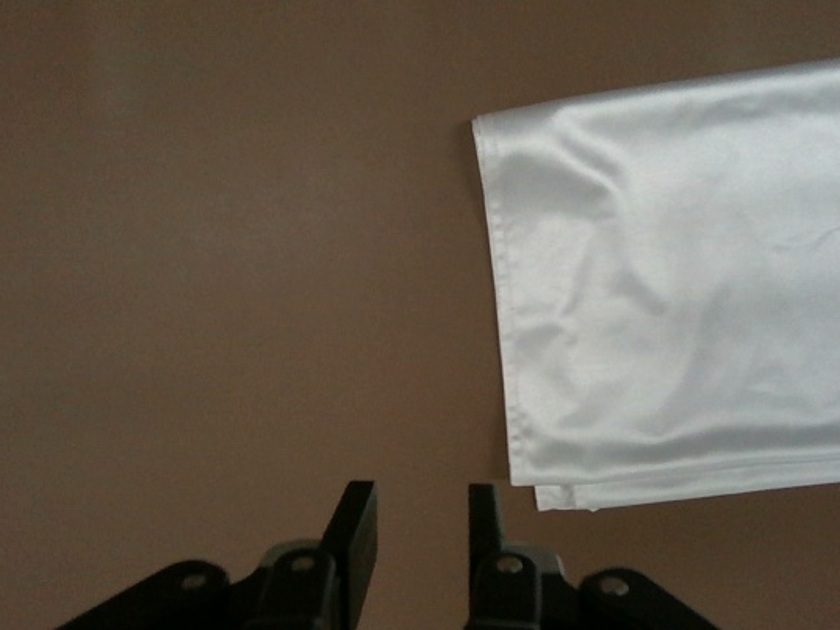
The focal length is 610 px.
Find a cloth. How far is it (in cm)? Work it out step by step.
Location: (723, 252)
Endpoints: (712, 78), (757, 488)
Size in the image = √((757 − 712)² + (488 − 78)²) = 412 px
True size ≈ 35.0 cm
Depth = focal length × true size ÷ size in the image = 610 × 35.0 ÷ 412 = 51.8 cm
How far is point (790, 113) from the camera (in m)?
0.487
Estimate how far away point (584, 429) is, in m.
0.525
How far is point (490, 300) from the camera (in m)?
0.523
